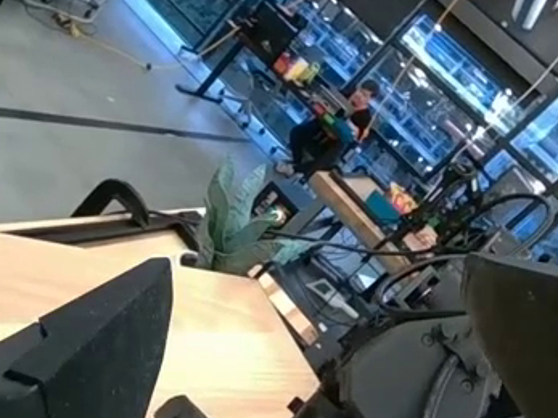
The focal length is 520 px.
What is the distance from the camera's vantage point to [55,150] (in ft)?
8.221

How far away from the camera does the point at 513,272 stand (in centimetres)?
8.9

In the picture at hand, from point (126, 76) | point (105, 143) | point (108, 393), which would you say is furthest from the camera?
point (126, 76)

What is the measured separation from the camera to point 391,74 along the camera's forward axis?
4.183 meters

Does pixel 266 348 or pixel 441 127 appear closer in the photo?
pixel 266 348

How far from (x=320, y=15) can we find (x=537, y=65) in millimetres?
1773

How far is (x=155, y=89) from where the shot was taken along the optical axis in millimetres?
4130

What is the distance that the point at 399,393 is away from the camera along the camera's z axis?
0.832 feet

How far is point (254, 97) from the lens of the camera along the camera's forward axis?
4503mm

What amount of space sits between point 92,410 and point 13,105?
2.816m

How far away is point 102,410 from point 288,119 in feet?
14.534

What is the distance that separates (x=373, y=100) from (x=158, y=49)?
6.581 ft

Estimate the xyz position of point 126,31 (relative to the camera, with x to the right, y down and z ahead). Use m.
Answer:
(-1.319, -1.532, 4.401)

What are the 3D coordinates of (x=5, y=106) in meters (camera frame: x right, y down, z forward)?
(-1.323, -0.494, 2.465)

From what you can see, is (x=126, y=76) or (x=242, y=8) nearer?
(x=126, y=76)

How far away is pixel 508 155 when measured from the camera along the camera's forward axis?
159.84 inches

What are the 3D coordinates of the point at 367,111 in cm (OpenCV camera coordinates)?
(71.1, -78.7, 419.9)

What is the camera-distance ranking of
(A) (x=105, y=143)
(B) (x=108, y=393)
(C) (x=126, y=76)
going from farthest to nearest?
(C) (x=126, y=76) > (A) (x=105, y=143) > (B) (x=108, y=393)

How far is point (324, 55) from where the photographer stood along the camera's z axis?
427.5 cm

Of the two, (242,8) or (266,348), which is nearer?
(266,348)

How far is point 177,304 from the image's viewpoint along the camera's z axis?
18.56 inches

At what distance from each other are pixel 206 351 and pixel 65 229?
29.9cm

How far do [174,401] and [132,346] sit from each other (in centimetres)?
23.9
